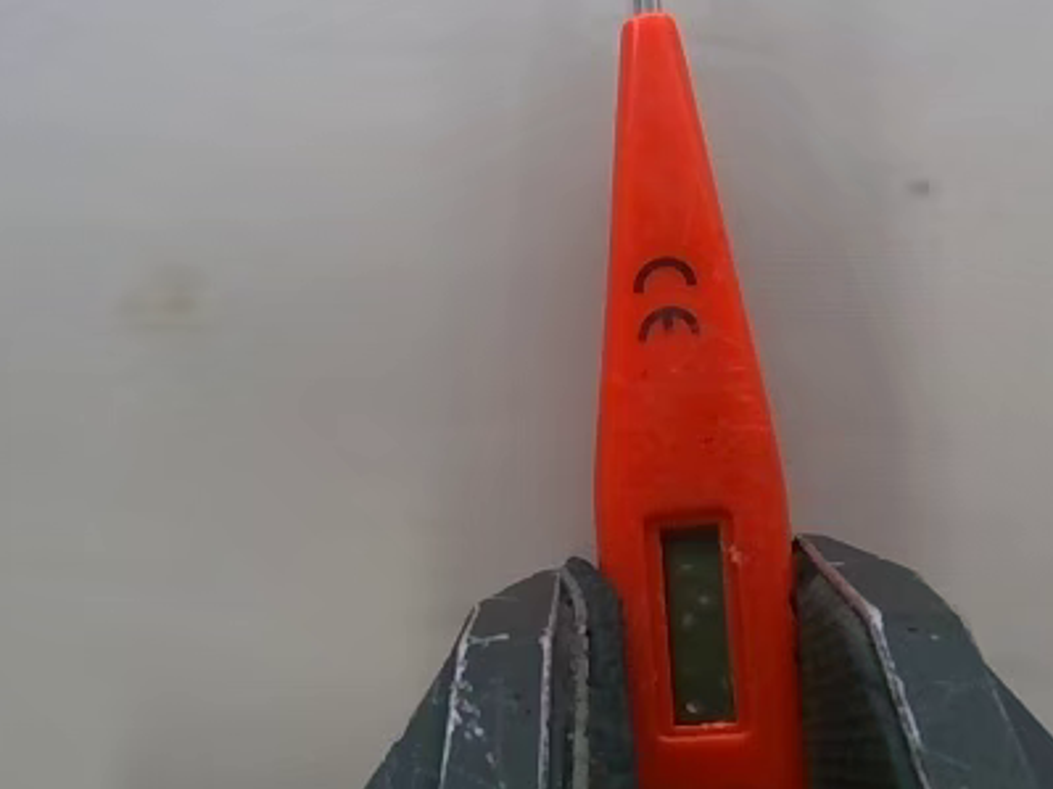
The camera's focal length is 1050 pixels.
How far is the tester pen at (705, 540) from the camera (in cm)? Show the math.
True span ≈ 1.7 cm
Edge pixels: (601, 549), (791, 534)
Apparent span = √((791 − 601)² + (549 − 534)²) = 191 px
Distance from the camera = focal length × true span ÷ apparent span = 1050 × 1.7 ÷ 191 = 9.3 cm
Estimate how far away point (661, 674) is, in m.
0.089
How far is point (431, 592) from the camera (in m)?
0.106
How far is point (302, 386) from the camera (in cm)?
10.8
